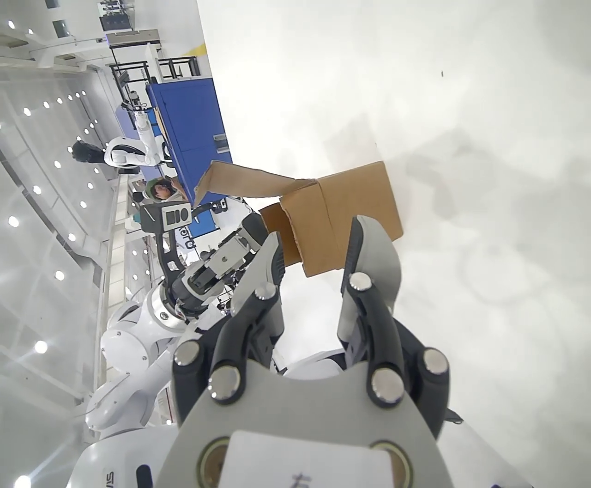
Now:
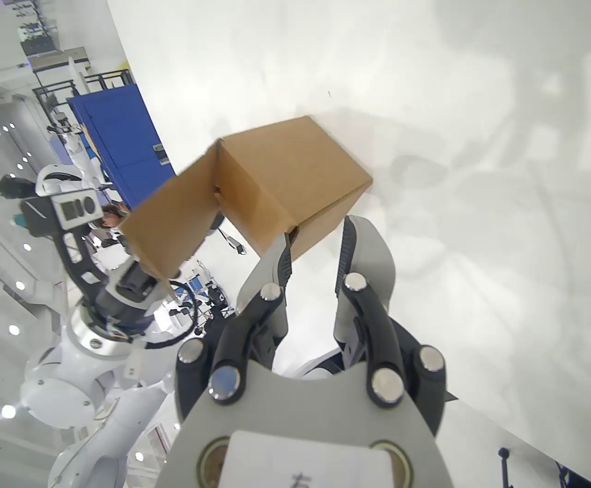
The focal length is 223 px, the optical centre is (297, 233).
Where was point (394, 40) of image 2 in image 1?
[431, 122]
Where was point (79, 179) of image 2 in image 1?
[143, 154]
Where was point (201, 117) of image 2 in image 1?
[270, 130]
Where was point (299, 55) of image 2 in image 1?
[361, 111]
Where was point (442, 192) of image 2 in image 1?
[450, 231]
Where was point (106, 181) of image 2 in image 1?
[165, 158]
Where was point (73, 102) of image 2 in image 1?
[150, 88]
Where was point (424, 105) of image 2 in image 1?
[445, 169]
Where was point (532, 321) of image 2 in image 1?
[506, 340]
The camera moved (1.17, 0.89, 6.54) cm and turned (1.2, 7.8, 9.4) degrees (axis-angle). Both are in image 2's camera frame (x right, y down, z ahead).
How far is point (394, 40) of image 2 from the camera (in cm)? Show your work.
Match in image 1: (431, 122)
Lens distortion: too large to triangulate
Depth ≈ 11.5 cm
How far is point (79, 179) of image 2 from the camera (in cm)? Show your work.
Match in image 1: (143, 154)
Lens distortion: too large to triangulate
Depth ≈ 144.1 cm
